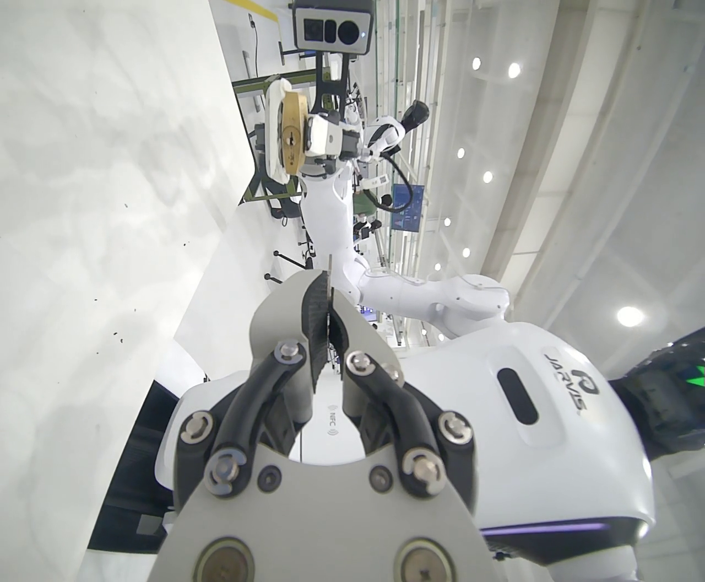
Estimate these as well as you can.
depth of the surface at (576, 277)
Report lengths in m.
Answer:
3.58 m
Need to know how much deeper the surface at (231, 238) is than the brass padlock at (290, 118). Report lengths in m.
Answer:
1.70 m
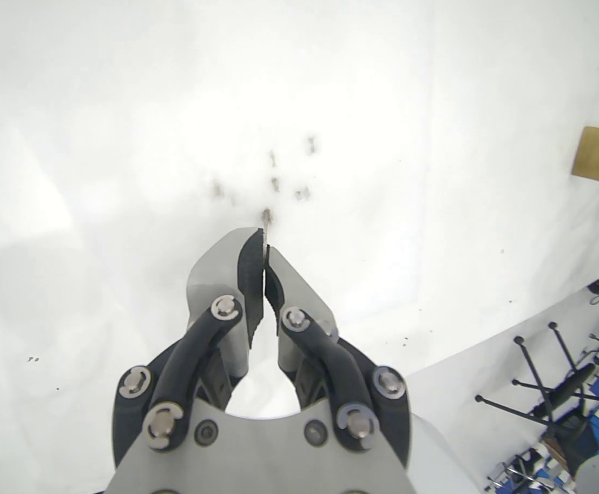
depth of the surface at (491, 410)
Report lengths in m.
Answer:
2.49 m
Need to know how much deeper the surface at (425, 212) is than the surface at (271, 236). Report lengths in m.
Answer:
0.04 m
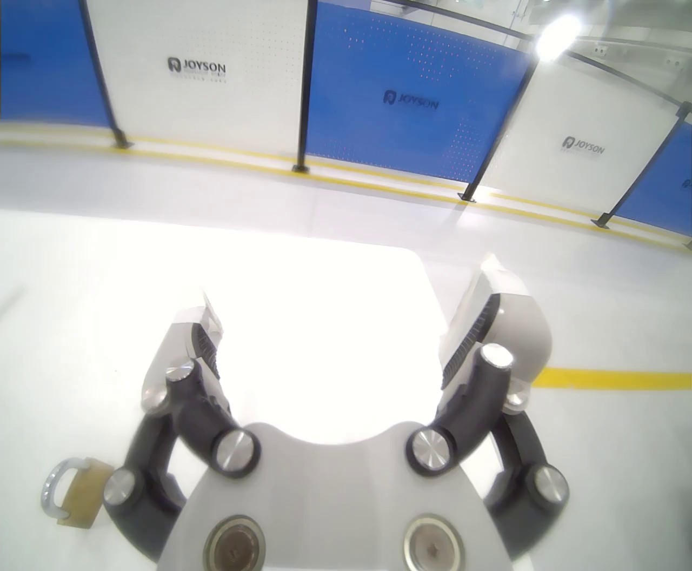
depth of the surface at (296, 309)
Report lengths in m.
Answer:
0.35 m
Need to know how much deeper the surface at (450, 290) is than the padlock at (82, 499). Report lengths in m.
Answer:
1.20 m
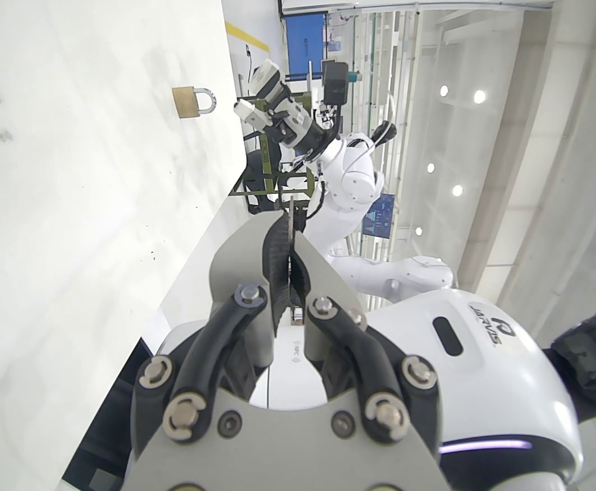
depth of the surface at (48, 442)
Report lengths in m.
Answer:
0.20 m
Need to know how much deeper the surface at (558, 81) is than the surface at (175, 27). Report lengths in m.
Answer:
2.38 m
